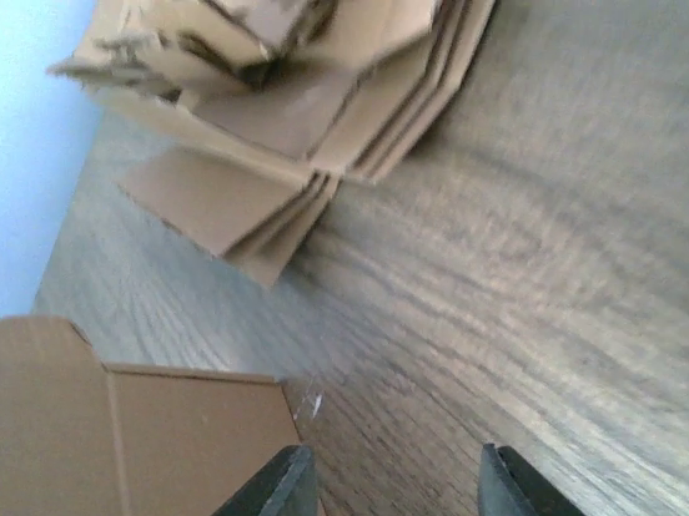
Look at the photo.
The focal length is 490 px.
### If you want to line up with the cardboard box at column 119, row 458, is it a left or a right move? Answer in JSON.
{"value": "left"}

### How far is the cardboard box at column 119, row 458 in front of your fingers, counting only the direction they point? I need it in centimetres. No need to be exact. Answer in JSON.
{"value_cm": 6}

